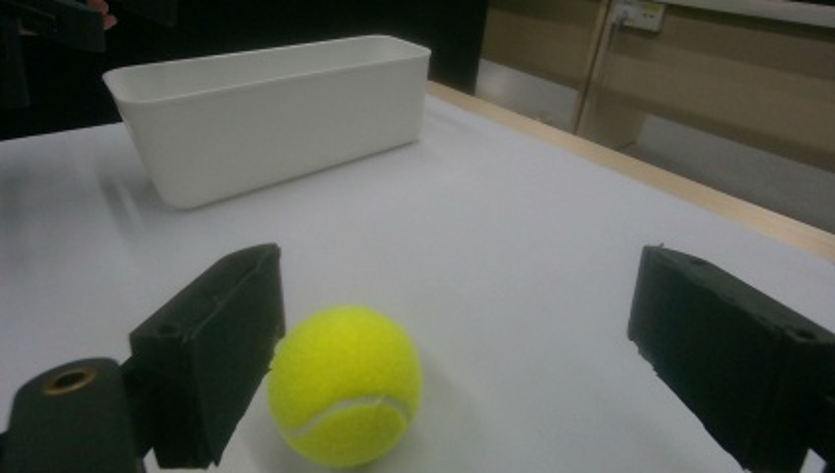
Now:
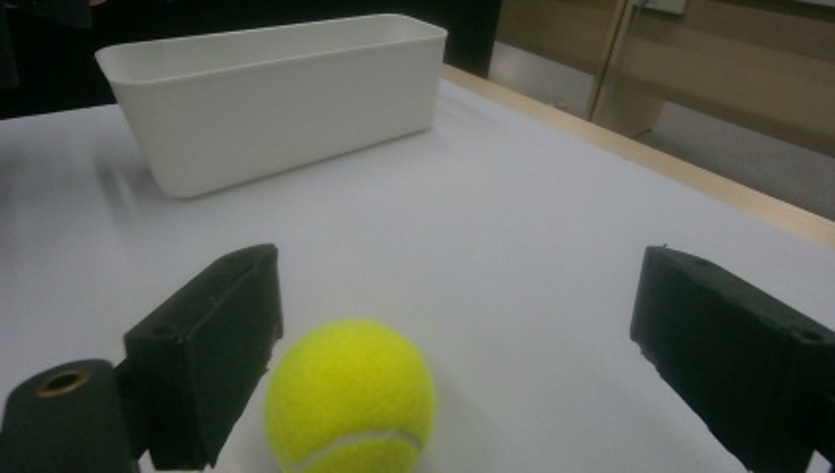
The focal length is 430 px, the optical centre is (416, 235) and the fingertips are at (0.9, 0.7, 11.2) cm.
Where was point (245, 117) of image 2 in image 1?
[243, 131]
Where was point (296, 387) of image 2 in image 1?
[296, 361]
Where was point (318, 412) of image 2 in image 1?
[316, 382]
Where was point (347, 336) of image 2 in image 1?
[342, 317]
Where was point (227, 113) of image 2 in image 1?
[227, 128]
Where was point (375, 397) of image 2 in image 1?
[367, 367]
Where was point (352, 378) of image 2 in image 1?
[347, 352]
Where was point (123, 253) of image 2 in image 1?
[128, 260]
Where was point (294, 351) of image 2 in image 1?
[294, 332]
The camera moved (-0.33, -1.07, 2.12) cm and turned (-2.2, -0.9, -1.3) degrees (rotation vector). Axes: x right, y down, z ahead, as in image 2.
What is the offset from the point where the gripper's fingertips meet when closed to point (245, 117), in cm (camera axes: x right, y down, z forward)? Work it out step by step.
Match in image 1: (243, 131)
Lens distortion: small
Corrected for the turn = (243, 131) rotated by (2.2, 0.9, 1.3) degrees = (252, 110)
Parallax in x = 252 − 245 = 7 px, too small to triangulate
Depth ≈ 31.8 cm
Right of the camera ≈ -12.8 cm
Down from the camera ≈ -8.8 cm
Offset = (right, down, depth) − fingertips = (-12.8, -8.8, 31.8) − (0.9, 0.7, 11.2) = (-13.7, -9.5, 20.6) cm
Between the fingers? no
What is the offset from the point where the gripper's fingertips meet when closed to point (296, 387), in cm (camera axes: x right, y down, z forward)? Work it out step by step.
Match in image 1: (296, 361)
Lens distortion: small
Corrected for the turn = (296, 361) rotated by (2.2, 0.9, 1.3) degrees = (302, 340)
Parallax in y = 340 − 387 = -47 px
Pixels from centre = 340 − 235 = 105 px
Depth = (focal length × move down − pixels from centre × move ahead) / parallax = (430 × (-1.07) − 105 × 2.12) / (-47) = (-460.1 − 222.6) / (-47) = -682.7 / (-47) = 14.5 cm
Right of the camera = (x − centre x) × depth / focal length = (296 − 416) × 14.5 / 430 = -4.0 cm
Down from the camera = (y − centre y) × depth / focal length = (387 − 235) × 14.5 / 430 = 5.1 cm
Offset = (right, down, depth) − fingertips = (-4.0, 5.1, 14.5) − (0.9, 0.7, 11.2) = (-4.9, 4.4, 3.3) cm
Between the fingers? no
